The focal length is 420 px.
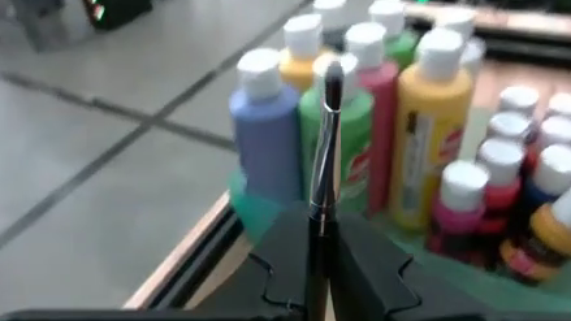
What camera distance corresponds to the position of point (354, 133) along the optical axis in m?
0.274

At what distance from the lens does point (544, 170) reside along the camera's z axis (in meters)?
0.277

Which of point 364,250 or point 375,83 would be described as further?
point 375,83

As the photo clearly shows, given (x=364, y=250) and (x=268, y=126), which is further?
(x=268, y=126)

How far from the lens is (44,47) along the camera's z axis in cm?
286.5

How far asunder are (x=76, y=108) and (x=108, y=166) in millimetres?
620

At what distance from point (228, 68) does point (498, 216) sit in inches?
88.63

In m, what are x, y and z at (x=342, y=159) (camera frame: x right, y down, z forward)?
(0.038, -0.001, 0.283)

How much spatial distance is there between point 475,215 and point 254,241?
7.06 inches

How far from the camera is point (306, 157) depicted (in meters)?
0.297

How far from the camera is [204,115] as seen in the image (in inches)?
81.12

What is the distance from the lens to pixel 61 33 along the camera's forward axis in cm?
303.9

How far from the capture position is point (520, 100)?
0.325m

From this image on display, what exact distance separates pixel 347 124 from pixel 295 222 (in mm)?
182

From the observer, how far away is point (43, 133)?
205.9cm

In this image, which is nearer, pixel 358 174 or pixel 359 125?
pixel 359 125

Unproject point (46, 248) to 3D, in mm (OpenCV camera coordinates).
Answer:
(-852, 314, 1480)

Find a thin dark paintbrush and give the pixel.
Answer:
[325,129]
